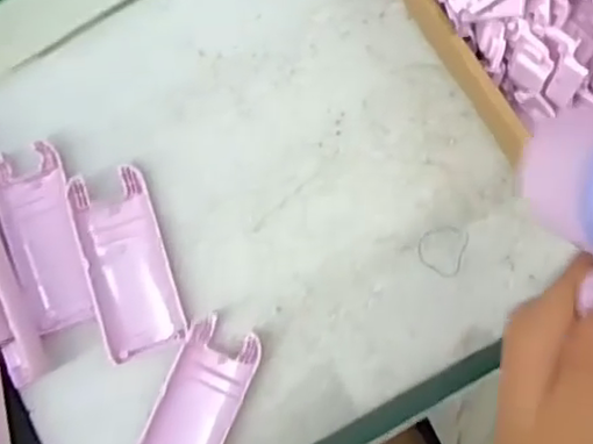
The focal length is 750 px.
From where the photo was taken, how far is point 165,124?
0.449 m

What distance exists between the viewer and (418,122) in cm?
42.0

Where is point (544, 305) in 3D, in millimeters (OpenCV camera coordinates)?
(99, 33, 295)

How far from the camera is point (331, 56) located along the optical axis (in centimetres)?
43.4

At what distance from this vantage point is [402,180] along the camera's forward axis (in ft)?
1.384

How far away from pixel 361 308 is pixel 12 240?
0.200 meters

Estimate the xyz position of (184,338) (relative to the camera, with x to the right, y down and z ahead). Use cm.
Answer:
(-6.0, 6.4, 43.5)

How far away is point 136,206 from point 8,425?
13.9cm

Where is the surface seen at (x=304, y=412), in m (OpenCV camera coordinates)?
(0.006, 0.106, 0.436)

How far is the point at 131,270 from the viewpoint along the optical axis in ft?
1.427

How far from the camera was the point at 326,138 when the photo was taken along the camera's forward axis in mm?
432

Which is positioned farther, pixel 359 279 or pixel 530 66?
pixel 359 279

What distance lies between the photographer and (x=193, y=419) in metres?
0.425

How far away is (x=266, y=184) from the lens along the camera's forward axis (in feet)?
1.431

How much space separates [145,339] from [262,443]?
0.087 metres

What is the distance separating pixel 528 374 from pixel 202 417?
196 millimetres

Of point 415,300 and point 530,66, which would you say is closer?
point 530,66

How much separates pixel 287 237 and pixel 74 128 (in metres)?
0.144

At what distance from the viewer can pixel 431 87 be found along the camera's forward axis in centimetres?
41.7

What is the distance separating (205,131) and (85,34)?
10.1 centimetres
